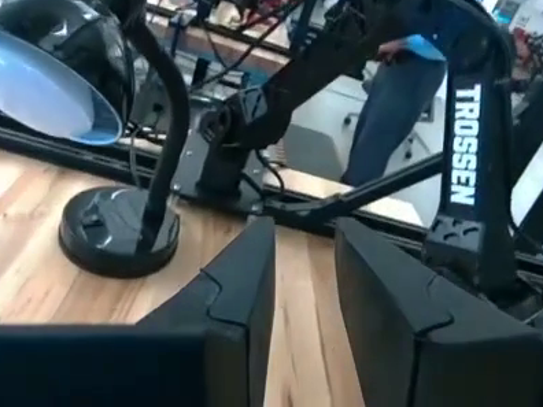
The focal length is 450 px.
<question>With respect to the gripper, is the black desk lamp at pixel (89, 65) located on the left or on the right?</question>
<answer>left</answer>
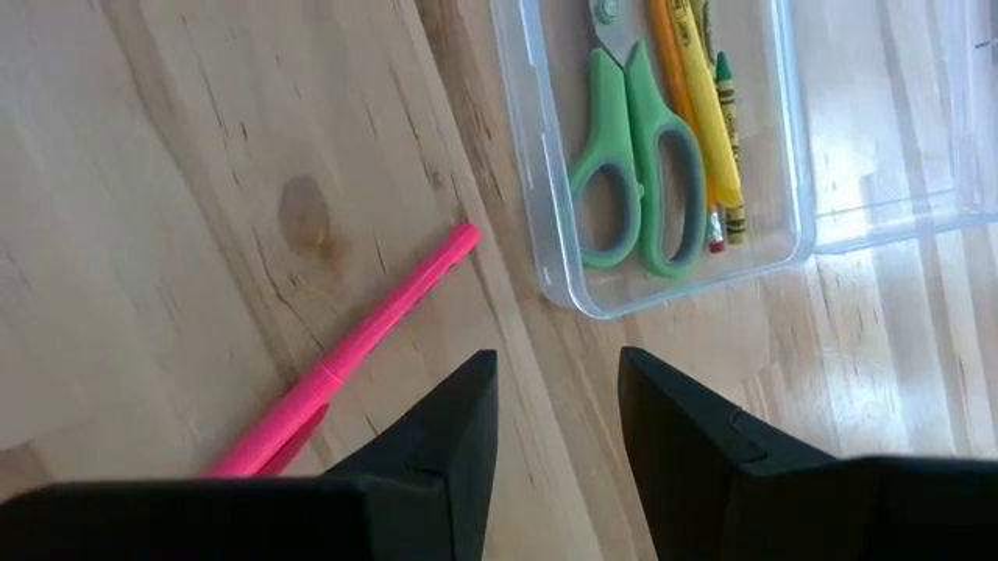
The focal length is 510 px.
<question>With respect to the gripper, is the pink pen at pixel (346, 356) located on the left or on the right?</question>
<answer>left</answer>
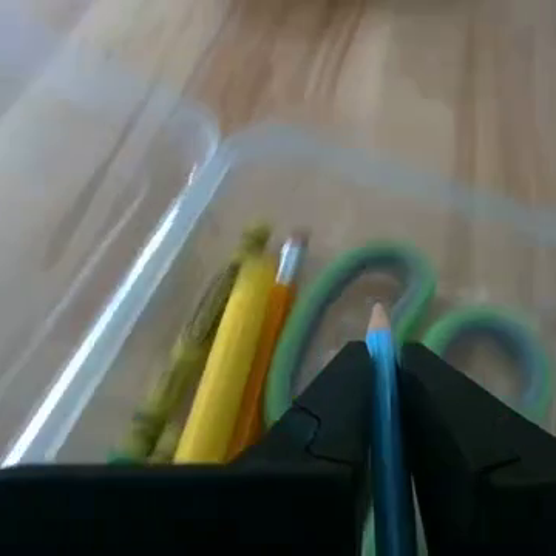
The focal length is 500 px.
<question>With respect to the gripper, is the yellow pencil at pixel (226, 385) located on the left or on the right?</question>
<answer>left</answer>
